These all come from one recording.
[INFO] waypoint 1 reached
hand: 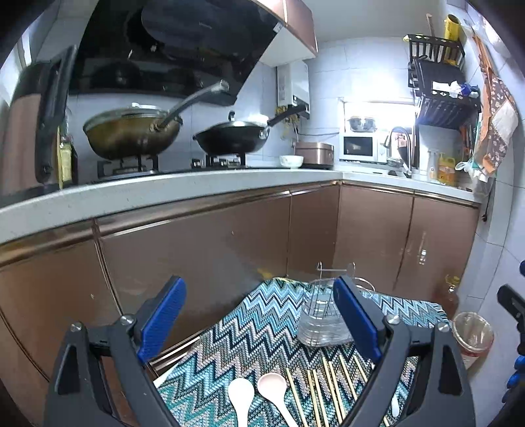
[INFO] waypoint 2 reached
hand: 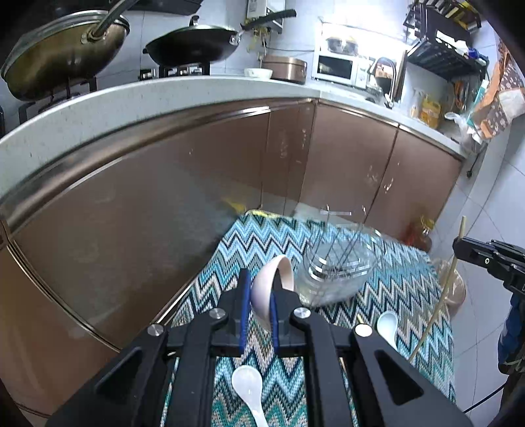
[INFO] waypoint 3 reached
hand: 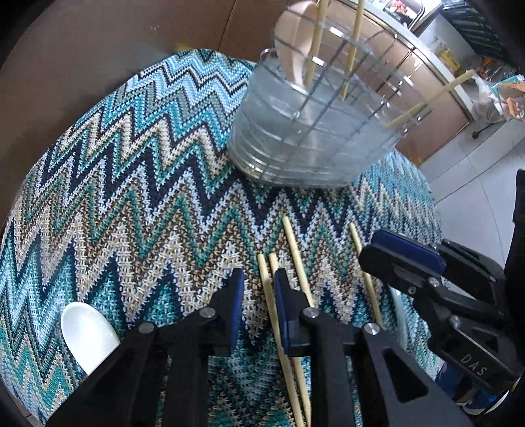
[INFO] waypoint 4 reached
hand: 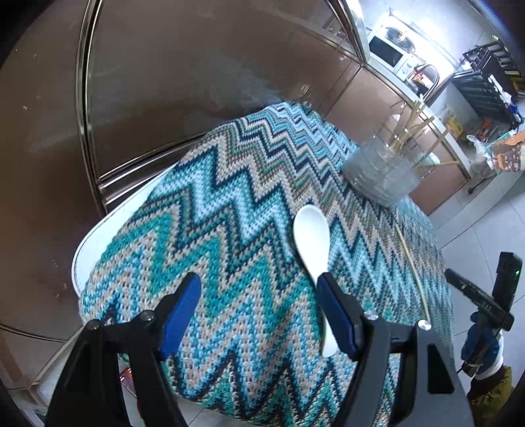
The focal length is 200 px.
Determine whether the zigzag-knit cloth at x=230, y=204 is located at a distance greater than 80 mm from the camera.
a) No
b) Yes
b) Yes
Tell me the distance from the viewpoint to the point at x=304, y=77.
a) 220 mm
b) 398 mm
b) 398 mm
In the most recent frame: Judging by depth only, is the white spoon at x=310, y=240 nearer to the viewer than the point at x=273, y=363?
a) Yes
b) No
b) No
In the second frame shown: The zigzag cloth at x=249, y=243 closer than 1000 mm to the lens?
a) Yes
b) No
a) Yes
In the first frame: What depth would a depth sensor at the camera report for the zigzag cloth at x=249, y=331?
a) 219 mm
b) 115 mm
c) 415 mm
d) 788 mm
c) 415 mm
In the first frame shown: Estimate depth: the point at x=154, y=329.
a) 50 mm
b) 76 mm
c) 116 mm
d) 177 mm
b) 76 mm
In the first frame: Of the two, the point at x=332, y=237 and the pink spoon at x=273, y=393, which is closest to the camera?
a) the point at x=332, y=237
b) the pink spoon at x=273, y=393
b) the pink spoon at x=273, y=393
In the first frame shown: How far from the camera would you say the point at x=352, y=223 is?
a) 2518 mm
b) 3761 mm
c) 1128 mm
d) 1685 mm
c) 1128 mm
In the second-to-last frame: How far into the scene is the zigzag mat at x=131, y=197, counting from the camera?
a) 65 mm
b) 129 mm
b) 129 mm
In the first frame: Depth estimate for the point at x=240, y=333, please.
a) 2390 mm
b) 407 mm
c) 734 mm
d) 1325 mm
b) 407 mm
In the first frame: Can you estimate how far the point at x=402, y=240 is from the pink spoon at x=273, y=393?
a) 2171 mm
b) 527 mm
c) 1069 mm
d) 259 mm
c) 1069 mm
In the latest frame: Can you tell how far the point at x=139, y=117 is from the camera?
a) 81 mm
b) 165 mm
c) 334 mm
b) 165 mm
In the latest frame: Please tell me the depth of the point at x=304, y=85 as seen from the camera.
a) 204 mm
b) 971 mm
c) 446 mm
c) 446 mm
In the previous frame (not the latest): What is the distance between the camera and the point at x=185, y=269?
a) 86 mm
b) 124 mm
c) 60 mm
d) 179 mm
b) 124 mm
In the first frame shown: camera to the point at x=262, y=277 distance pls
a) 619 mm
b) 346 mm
a) 619 mm
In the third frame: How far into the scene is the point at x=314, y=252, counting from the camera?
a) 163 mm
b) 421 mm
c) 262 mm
a) 163 mm
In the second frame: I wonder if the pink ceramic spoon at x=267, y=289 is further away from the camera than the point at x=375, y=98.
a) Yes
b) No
b) No
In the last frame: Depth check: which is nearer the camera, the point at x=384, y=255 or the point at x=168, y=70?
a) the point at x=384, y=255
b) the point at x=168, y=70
b) the point at x=168, y=70
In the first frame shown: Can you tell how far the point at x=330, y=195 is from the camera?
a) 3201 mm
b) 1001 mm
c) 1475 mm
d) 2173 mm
b) 1001 mm
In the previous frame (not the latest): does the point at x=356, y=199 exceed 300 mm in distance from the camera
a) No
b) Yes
a) No
